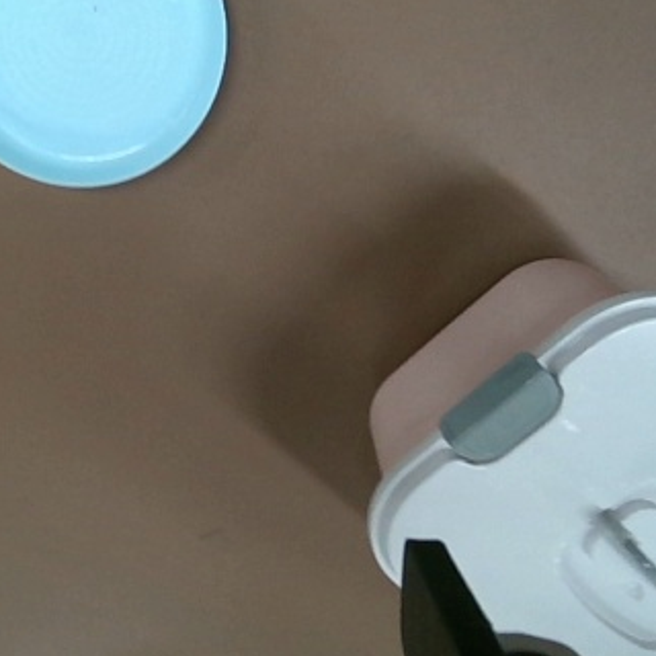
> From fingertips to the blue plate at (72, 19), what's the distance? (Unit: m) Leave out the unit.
0.407
